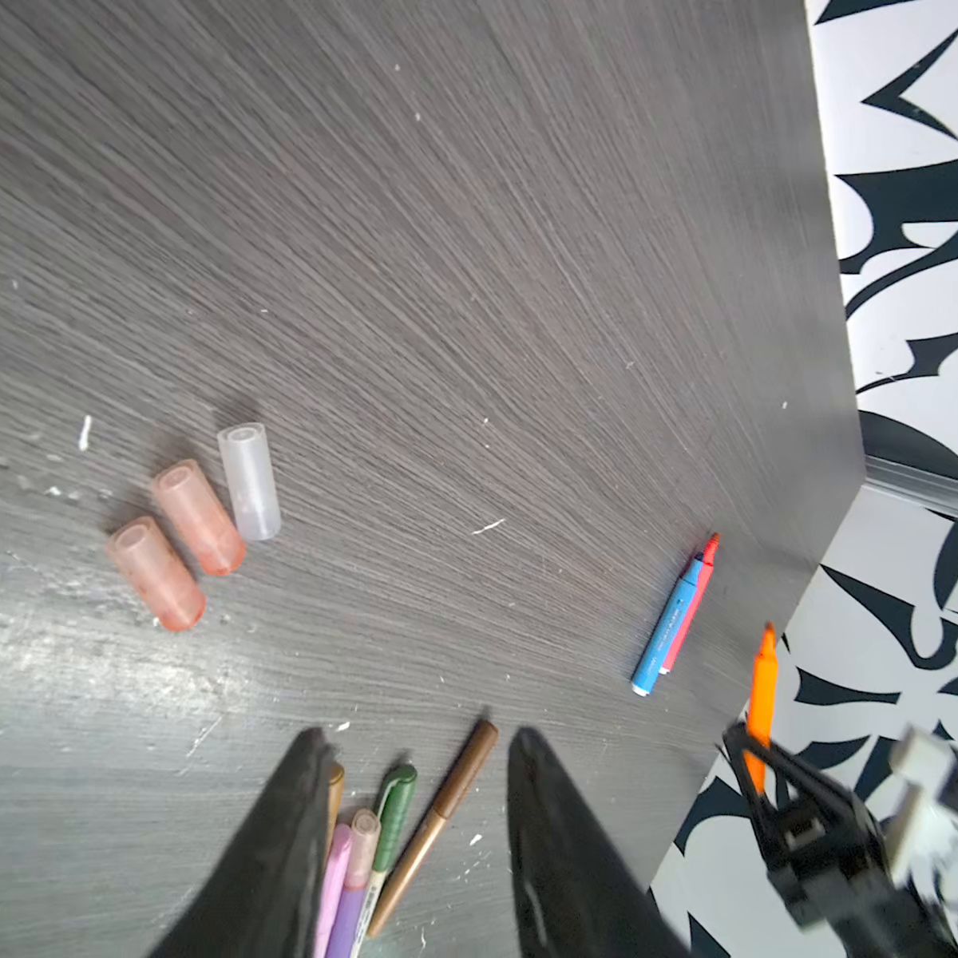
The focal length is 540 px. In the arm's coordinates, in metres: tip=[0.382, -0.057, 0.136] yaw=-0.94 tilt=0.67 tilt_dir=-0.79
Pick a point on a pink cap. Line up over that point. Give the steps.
Pink cap: at (142, 553)
Going straight down, the gripper lands at: (208, 527)
Gap right in the picture ≈ -0.021 m
Gap up in the picture ≈ -0.001 m
Picture right, in the arm's axes = (cos(yaw), sin(yaw)) = (cos(-0.94), sin(-0.94)) = (0.590, -0.808)
Picture up, in the arm's axes = (-sin(yaw), cos(yaw)) = (0.808, 0.590)
Move = gap right · picture right + gap up · picture up = -0.021 · (0.590, -0.808) + (-0.001) · (0.808, 0.590) = (-0.013, 0.016) m
Target = tip + move = (0.382, -0.057) + (-0.013, 0.016) = (0.369, -0.041) m
Length of the move = √((-0.013)² + 0.016²) = 0.021 m
Lined up to begin with (within 0.02 m)? 0.021 ≥ 0.02, so no
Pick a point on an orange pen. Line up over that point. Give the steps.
Orange pen: at (754, 766)
Going straight down, the gripper lands at: (208, 527)
Gap right in the picture ≈ 0.342 m
Gap up in the picture ≈ -0.268 m
Picture right, in the arm's axes = (cos(yaw), sin(yaw)) = (cos(-0.94), sin(-0.94)) = (0.590, -0.808)
Picture up, in the arm's axes = (-sin(yaw), cos(yaw)) = (0.808, 0.590)
Move = gap right · picture right + gap up · picture up = 0.342 · (0.590, -0.808) + (-0.268) · (0.808, 0.590) = (-0.015, -0.434) m
Target = tip + move = (0.382, -0.057) + (-0.015, -0.434) = (0.367, -0.491) m
Length of the move = √((-0.015)² + (-0.434)²) = 0.434 m
Lined up to begin with (within 0.02 m)? 0.434 ≥ 0.02, so no
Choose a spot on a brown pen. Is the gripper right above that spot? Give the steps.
Brown pen: at (483, 740)
Going straight down, the gripper lands at: (208, 527)
Gap right in the picture ≈ 0.141 m
Gap up in the picture ≈ -0.185 m
Picture right, in the arm's axes = (cos(yaw), sin(yaw)) = (cos(-0.94), sin(-0.94)) = (0.590, -0.808)
Picture up, in the arm's axes = (-sin(yaw), cos(yaw)) = (0.808, 0.590)
Move = gap right · picture right + gap up · picture up = 0.141 · (0.590, -0.808) + (-0.185) · (0.808, 0.590) = (-0.066, -0.223) m
Target = tip + move = (0.382, -0.057) + (-0.066, -0.223) = (0.316, -0.280) m
Length of the move = √((-0.066)² + (-0.223)²) = 0.233 m
Lined up (within 0.02 m)? 0.233 ≥ 0.02, so no
